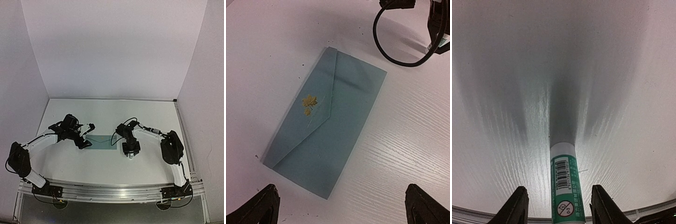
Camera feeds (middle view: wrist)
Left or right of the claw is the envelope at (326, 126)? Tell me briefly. left
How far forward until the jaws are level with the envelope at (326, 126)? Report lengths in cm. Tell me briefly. 14.1 centimetres in the pointing direction.
